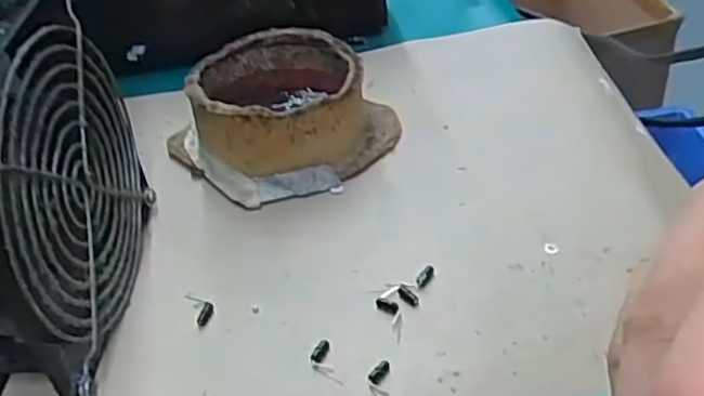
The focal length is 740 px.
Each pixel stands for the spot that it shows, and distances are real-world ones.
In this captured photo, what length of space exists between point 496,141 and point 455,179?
35 mm

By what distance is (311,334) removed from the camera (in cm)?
28.4

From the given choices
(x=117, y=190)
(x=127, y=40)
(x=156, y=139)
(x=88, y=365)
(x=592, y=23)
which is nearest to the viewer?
(x=88, y=365)

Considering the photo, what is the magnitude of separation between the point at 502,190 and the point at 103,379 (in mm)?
186

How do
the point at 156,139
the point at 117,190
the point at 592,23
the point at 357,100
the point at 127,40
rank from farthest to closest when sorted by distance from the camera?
the point at 592,23 → the point at 127,40 → the point at 156,139 → the point at 357,100 → the point at 117,190

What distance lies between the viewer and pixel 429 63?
420 mm

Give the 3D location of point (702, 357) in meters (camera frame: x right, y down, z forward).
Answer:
(0.057, 0.026, 0.120)

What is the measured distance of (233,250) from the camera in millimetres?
323

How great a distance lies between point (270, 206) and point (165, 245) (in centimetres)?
5.0

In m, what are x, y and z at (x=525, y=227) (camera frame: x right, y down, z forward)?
(0.074, 0.013, 0.314)

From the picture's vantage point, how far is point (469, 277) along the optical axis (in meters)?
0.299

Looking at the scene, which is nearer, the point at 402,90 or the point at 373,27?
the point at 402,90

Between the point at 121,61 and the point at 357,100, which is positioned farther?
the point at 121,61

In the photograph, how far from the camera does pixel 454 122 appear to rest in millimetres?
376

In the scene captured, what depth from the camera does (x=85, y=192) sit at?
0.889 feet

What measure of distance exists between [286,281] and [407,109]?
0.418ft

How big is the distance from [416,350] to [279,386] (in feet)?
0.170

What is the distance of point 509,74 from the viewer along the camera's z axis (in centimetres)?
41.0

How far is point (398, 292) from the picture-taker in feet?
0.964

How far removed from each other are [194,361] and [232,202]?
0.089 meters

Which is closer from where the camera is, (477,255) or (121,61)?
(477,255)

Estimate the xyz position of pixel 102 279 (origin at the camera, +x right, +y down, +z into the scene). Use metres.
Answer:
(-0.096, 0.031, 0.285)

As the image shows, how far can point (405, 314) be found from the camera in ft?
0.944
